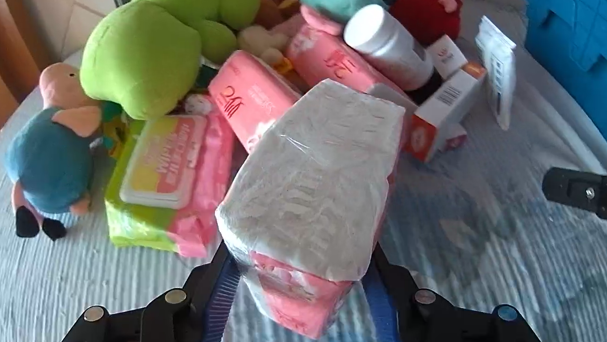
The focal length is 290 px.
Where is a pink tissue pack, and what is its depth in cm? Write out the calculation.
Position in the image: (312, 183)
Edge pixels: (245, 161), (377, 237)
Span in the image = sqrt((377 - 245)^2 + (237 - 161)^2) = 152 px
Physical span: about 5.1 cm
Depth = focal length * physical span / span in the image = 290 * 5.1 / 152 = 9.7 cm
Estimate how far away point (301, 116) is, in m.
0.113
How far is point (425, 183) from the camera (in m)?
0.238
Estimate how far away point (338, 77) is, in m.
0.209
